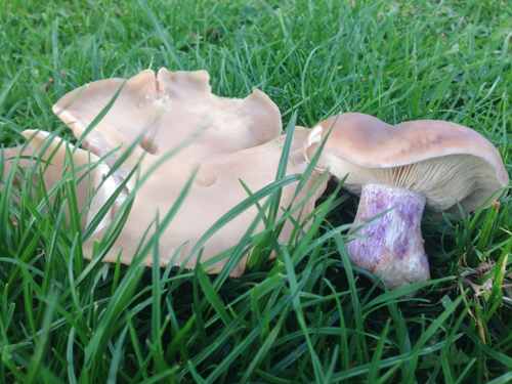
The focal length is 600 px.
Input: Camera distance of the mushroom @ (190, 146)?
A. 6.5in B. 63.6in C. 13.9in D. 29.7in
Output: C
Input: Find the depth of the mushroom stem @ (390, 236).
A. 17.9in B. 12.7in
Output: B
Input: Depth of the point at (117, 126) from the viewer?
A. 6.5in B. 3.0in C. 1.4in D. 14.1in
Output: D
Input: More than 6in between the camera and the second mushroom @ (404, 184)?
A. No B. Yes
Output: B
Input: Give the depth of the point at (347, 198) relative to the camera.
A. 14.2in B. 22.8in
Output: A
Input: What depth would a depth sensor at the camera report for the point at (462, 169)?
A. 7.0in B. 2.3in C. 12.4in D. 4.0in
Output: C
